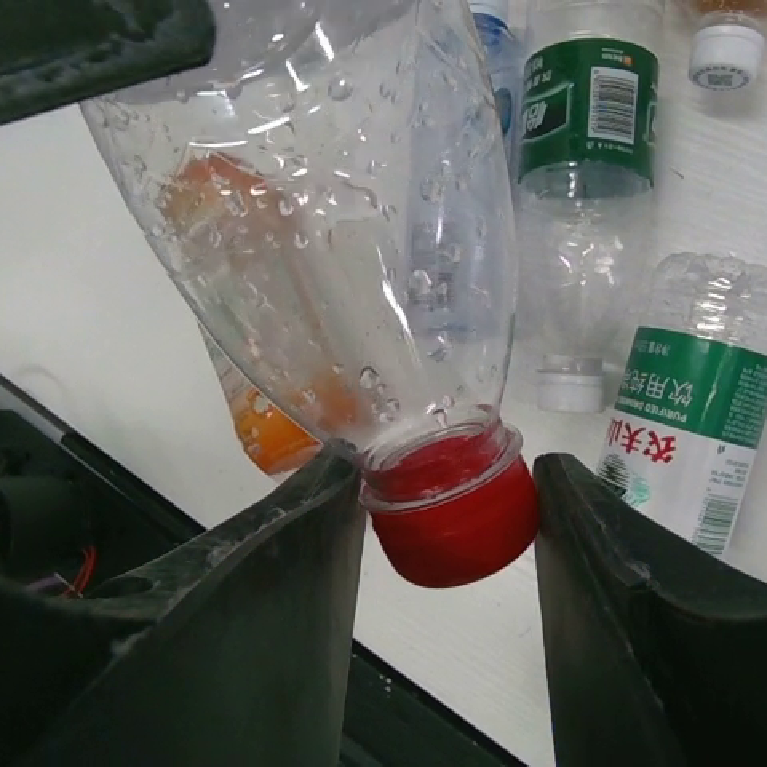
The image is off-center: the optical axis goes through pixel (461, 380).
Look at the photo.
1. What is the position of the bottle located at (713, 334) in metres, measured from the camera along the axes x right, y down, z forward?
(0.100, -0.018, 0.274)
